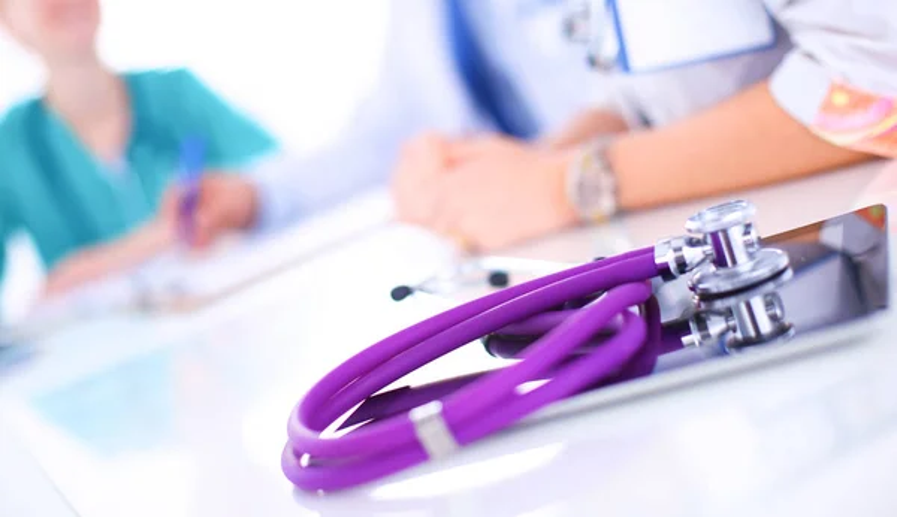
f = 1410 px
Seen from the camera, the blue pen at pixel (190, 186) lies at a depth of 5.6 ft.
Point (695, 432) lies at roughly 2.3 ft from the camera.
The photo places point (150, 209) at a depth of 6.2 ft.
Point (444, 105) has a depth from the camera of 6.2 ft.
